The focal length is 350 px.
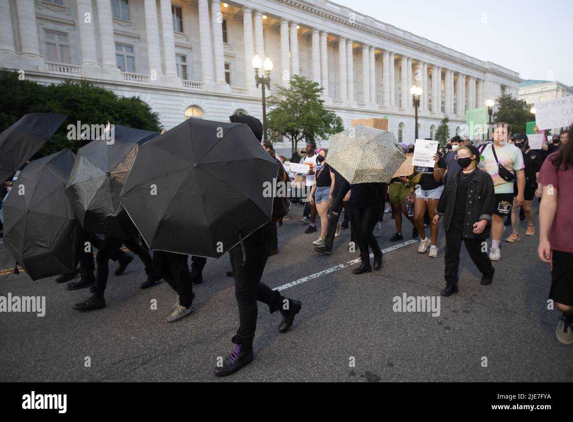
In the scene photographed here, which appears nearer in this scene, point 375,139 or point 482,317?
point 482,317

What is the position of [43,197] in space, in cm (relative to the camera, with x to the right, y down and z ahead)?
(-257, -14, 371)

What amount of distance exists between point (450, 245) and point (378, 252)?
120cm

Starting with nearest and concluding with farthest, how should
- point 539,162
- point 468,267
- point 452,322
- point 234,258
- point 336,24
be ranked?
point 234,258, point 452,322, point 468,267, point 539,162, point 336,24

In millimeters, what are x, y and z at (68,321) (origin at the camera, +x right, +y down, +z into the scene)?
(-2485, 1254, 3988)

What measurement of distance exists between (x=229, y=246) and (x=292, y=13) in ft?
151

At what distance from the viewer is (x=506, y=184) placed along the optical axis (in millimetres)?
5938

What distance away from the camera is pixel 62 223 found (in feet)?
12.1

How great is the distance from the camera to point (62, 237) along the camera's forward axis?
144 inches

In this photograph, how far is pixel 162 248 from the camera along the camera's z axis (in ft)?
7.82

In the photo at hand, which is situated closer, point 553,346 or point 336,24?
point 553,346

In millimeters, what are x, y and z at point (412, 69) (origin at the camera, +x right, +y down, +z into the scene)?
(21649, -24341, 60312)

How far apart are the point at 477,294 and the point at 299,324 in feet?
7.63

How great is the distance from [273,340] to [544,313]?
2.86 meters

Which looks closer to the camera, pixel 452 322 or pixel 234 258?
pixel 234 258

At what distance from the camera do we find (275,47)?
43000mm

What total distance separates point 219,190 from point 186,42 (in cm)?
3909

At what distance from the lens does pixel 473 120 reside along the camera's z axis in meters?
21.5

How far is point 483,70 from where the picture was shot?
242 ft

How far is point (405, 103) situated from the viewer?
190 ft

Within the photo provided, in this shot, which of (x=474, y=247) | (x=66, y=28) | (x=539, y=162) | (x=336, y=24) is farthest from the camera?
(x=336, y=24)

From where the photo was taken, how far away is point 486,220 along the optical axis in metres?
4.17

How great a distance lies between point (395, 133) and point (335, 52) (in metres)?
15.4
